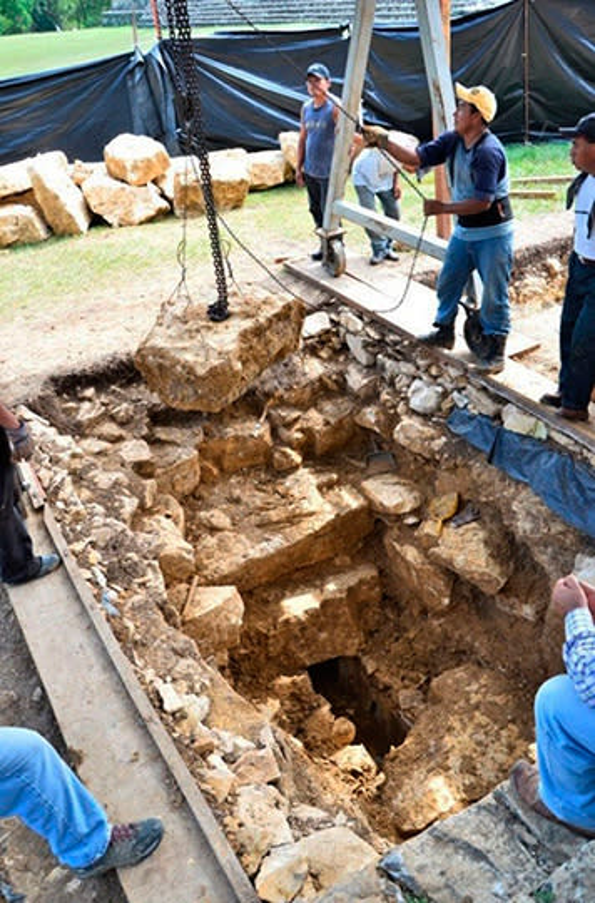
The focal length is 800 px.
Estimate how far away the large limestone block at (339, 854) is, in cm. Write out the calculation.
Edge pixels: (312, 879), (372, 846)
Physical size ≈ 28.0 cm
Size in the image = √((372 - 312)² + (879 - 846)²) = 68 px
Depth = focal length · physical size / size in the image = 800 · 28.0 / 68 = 329.4 cm
